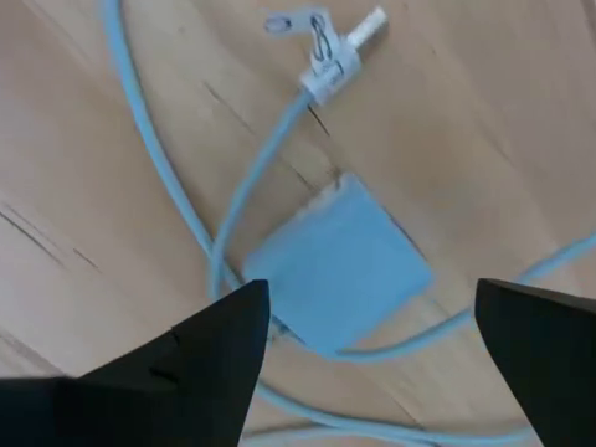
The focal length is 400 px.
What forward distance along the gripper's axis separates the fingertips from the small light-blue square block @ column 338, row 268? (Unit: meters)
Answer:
0.026
